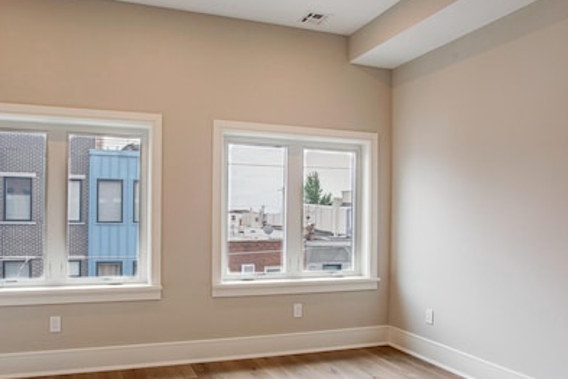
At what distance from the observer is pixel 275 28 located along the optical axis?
417 cm

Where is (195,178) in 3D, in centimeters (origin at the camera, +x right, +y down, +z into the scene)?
(-76, -9, 376)

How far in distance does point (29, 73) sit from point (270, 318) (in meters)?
2.84

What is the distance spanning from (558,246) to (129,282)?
3126 millimetres

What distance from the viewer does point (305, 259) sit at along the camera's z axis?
14.1 feet

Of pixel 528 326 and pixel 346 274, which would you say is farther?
pixel 346 274

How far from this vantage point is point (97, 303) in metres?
3.36

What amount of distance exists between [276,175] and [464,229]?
166 cm

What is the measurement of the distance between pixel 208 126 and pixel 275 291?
1.58 metres

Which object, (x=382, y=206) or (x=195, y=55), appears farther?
(x=382, y=206)

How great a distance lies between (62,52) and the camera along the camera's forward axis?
3.39m

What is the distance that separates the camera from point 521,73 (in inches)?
133

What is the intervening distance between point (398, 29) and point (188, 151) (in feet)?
6.45

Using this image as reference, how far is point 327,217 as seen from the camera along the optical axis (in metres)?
4.43

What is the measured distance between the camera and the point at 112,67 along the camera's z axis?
11.6 feet

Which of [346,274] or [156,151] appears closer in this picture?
[156,151]

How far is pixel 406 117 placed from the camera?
4.45m

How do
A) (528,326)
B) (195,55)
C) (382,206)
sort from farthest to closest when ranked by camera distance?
1. (382,206)
2. (195,55)
3. (528,326)

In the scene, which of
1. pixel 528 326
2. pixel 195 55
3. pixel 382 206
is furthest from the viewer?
pixel 382 206

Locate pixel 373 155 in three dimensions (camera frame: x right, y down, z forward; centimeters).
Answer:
(86, -32, 452)

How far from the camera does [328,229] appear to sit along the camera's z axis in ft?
14.5

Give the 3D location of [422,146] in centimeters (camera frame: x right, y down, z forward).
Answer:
(124, -37, 424)

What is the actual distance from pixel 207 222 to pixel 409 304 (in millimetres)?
2062
